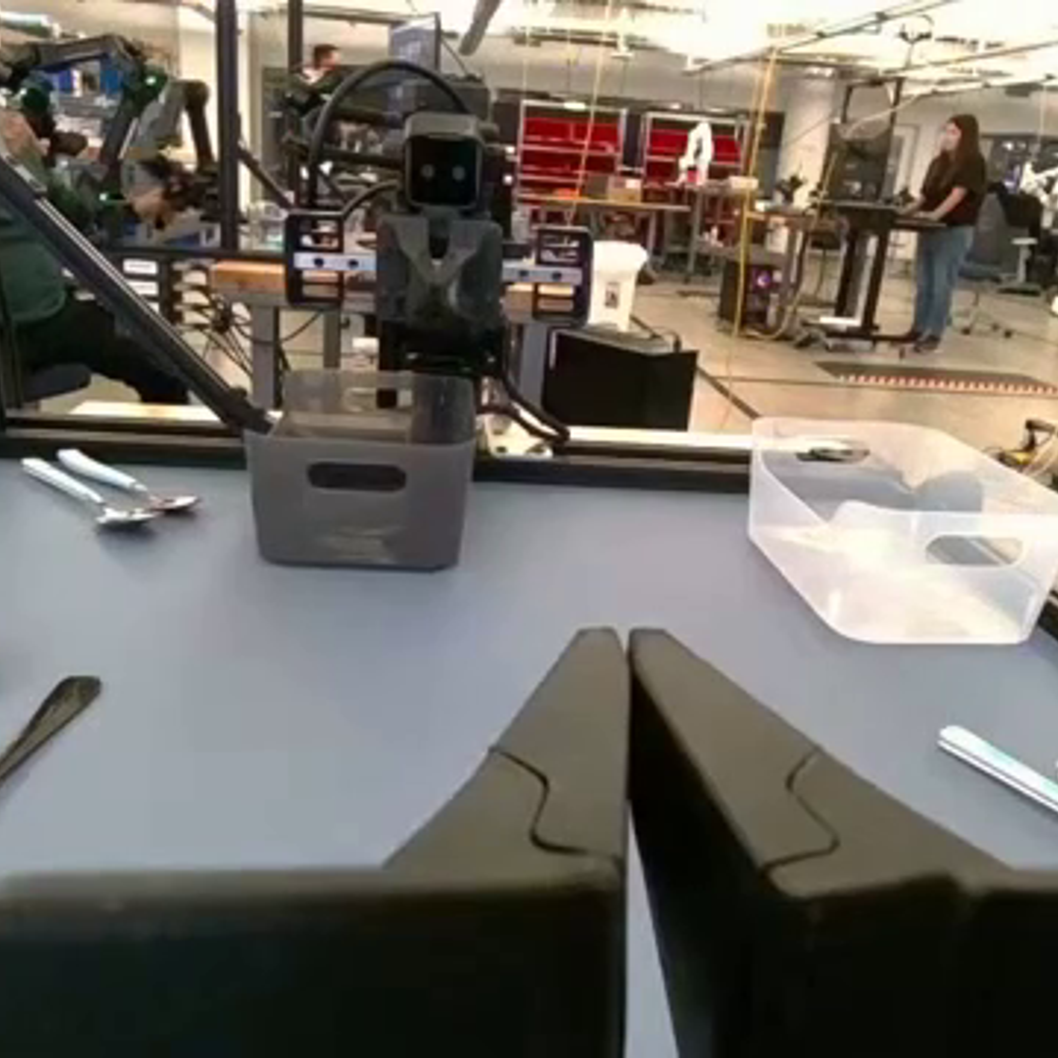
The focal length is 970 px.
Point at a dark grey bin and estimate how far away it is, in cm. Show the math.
Pixel: (362, 465)
Edge pixels: (247, 465), (470, 473)
Size in pixels = sqrt((470 - 247)**2 + (473 - 465)**2) = 223 px
Real size ~ 12.5 cm
Depth = focal length * real size / size in pixels = 970 * 12.5 / 223 = 54.4 cm
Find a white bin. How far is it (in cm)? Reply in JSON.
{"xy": [918, 539], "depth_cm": 51.4}
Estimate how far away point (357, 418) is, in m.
0.679
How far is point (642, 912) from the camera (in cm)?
33.2
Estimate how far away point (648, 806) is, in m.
0.087
